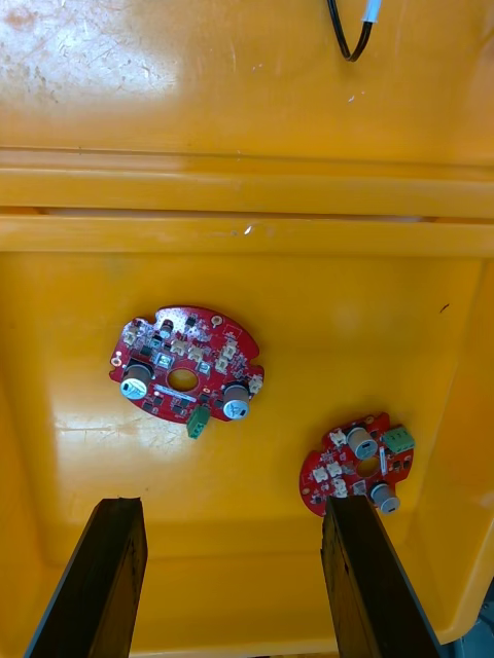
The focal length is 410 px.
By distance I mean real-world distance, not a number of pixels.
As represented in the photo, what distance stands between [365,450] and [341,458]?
2.2 centimetres

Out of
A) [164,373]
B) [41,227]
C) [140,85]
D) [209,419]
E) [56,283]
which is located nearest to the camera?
[41,227]

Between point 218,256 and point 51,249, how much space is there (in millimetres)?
95

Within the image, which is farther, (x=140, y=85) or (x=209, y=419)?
(x=209, y=419)

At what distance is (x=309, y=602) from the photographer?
308 mm

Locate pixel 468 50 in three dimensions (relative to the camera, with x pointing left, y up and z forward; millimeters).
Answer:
(-117, 136, 203)

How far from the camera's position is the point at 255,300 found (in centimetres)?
24.5

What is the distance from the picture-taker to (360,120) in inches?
8.33

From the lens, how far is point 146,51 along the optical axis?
19.3cm

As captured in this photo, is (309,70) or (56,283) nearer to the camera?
(309,70)

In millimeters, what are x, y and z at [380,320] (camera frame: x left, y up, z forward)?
(-91, -1, 257)

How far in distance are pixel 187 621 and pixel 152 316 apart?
0.229 meters

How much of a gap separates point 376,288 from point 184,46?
16.7 cm

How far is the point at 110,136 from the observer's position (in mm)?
206

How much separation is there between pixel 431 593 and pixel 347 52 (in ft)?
1.217

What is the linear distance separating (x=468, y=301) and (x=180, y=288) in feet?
0.598

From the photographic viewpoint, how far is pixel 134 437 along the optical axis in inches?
10.99

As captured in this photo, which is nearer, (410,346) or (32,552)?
(410,346)

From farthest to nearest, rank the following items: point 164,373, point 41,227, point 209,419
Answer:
point 209,419 → point 164,373 → point 41,227

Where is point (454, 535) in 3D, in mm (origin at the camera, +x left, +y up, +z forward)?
(-153, -153, 282)

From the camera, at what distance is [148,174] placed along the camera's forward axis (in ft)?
0.509

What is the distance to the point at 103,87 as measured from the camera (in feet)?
0.647

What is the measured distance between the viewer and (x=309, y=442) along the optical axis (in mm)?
292
